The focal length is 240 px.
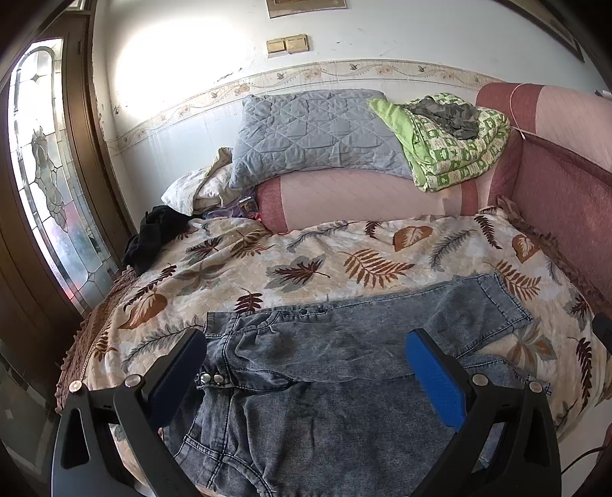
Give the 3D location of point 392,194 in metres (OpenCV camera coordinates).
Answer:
(0.278, -0.218, 0.691)

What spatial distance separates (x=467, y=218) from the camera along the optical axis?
659mm

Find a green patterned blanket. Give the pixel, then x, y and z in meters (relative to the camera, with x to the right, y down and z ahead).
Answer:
(448, 142), at (0.413, -0.348, 0.519)

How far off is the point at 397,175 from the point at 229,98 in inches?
30.07

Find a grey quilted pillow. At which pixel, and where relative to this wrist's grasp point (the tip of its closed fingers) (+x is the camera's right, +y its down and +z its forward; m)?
[314,134], offset (0.028, -0.432, 0.520)

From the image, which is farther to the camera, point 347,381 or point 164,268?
point 164,268

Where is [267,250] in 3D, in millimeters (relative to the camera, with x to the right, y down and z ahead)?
(-107, -34, 667)

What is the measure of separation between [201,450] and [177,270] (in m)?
0.54

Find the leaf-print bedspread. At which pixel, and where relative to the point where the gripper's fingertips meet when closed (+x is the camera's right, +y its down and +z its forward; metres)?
[306, 252], offset (0.004, -0.060, 0.494)

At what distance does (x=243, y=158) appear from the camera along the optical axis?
69.0 cm

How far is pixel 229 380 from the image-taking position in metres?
0.30

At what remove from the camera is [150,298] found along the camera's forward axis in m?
0.49

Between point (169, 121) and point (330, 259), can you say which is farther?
point (169, 121)

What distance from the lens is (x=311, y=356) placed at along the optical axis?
324 mm

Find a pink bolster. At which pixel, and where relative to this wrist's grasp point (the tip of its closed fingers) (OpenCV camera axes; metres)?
(363, 199), offset (0.187, -0.235, 0.581)

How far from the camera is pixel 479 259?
461mm

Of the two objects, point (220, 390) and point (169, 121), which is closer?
point (220, 390)

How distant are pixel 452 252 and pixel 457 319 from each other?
0.820ft

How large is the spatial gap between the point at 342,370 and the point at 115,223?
1.32 meters

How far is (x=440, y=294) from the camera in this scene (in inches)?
16.18

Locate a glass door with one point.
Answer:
[42,172]

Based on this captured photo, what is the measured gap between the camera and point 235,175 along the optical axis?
2.349 feet
